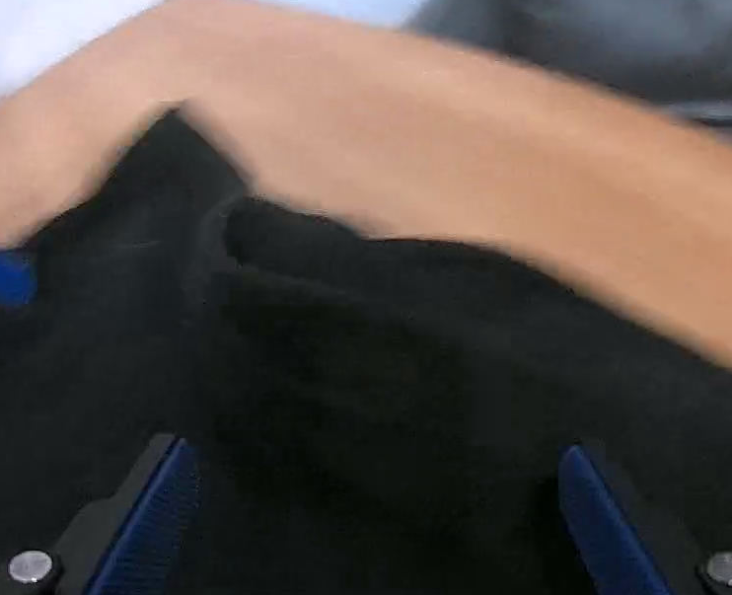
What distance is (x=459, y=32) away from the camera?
0.798 metres

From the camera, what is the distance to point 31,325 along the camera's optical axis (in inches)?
10.91

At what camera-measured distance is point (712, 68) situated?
2.188 ft

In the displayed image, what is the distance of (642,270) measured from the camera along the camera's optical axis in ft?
0.904

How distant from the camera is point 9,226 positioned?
41.3 centimetres

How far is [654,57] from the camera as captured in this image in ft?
2.272

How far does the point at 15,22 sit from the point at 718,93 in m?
0.903

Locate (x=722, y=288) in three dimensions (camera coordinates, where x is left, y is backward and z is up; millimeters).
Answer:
(-172, -258, 4)

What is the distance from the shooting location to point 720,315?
25.0 centimetres

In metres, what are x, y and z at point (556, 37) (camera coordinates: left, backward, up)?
(-0.258, -0.742, 0.352)

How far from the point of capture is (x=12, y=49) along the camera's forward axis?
0.612m

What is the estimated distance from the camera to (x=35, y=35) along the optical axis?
2.039 feet

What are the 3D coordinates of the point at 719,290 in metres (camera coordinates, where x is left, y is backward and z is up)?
(-0.169, -0.257, 0.003)
